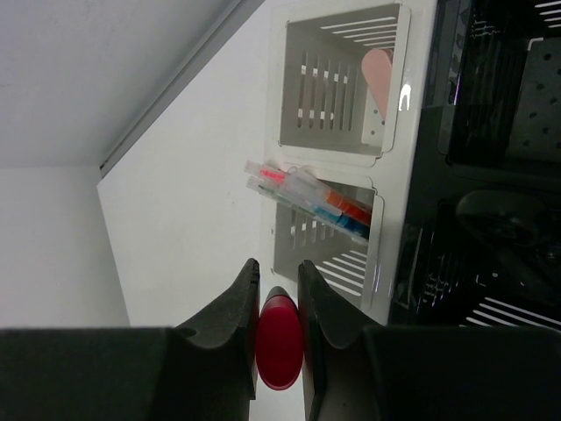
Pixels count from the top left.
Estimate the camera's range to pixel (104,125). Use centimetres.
73.4
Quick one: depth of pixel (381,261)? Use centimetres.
18.8
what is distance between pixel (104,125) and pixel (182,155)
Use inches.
11.6
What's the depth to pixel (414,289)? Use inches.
6.9
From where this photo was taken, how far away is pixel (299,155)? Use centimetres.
21.6
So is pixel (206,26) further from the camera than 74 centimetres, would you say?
no
